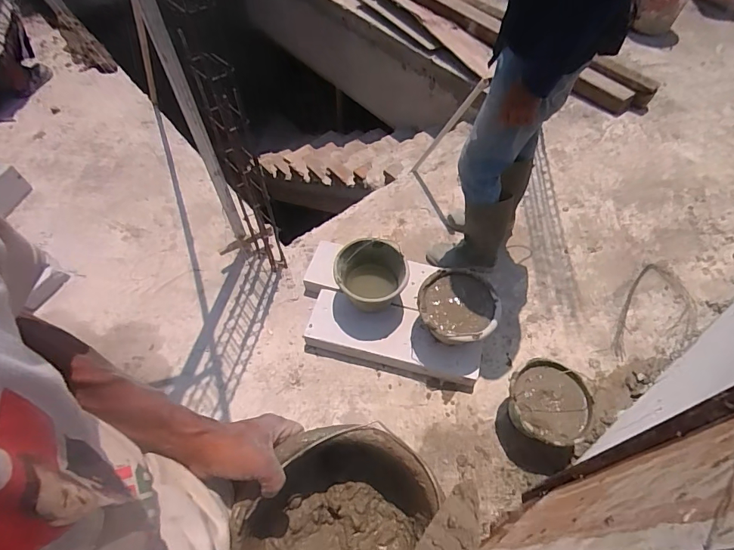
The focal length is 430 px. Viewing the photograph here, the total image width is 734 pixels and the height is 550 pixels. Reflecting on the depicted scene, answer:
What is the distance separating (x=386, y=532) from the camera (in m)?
0.591

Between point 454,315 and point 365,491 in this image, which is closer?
point 365,491

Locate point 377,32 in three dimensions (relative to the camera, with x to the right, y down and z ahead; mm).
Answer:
(62, -1415, 2537)

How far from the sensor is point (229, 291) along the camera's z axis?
64.18 inches

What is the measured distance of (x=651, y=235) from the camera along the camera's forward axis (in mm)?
1711

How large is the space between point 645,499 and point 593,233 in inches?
54.79

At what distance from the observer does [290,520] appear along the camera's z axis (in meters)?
0.569

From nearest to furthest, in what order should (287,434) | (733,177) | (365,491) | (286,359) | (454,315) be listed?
(287,434)
(365,491)
(454,315)
(286,359)
(733,177)

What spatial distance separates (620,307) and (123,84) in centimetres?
261.3

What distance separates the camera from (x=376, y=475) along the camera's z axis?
594 millimetres

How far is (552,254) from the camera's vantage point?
167.8cm

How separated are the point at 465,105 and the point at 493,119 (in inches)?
12.93

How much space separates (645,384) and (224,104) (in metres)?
1.561

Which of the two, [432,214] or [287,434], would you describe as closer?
[287,434]

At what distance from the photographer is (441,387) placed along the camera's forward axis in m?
1.422

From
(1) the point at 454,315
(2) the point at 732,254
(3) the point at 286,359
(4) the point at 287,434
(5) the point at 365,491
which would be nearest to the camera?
(4) the point at 287,434

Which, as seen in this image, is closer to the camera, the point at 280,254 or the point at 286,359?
the point at 286,359

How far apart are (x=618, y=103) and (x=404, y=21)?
119.8cm

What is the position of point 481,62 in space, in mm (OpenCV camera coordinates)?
(605, -1121, 2282)

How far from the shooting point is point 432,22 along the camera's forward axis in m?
2.409

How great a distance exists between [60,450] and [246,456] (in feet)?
0.736

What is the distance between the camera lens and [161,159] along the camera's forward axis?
2.016 meters

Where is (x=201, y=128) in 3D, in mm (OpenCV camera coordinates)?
(-474, -419, 1248)
